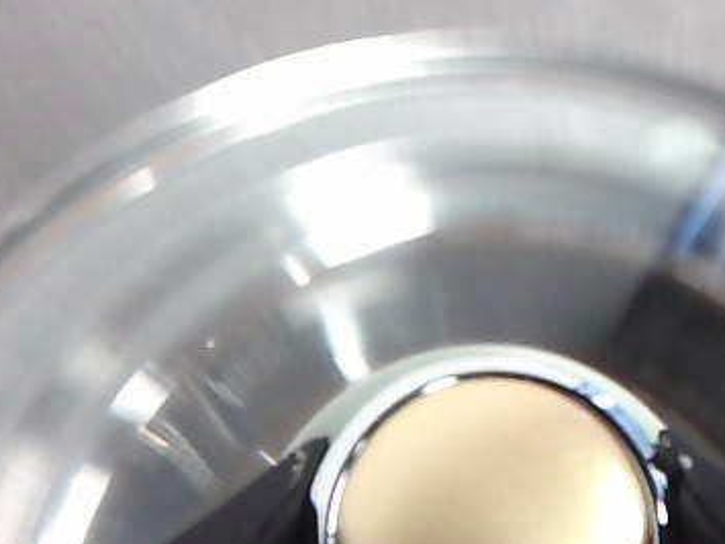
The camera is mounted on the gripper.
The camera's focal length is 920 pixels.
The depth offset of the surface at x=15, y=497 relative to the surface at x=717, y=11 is -265 mm.
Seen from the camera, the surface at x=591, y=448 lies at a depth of 105 mm.
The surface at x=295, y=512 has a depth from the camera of 109 mm.
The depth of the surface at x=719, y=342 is 197 mm.
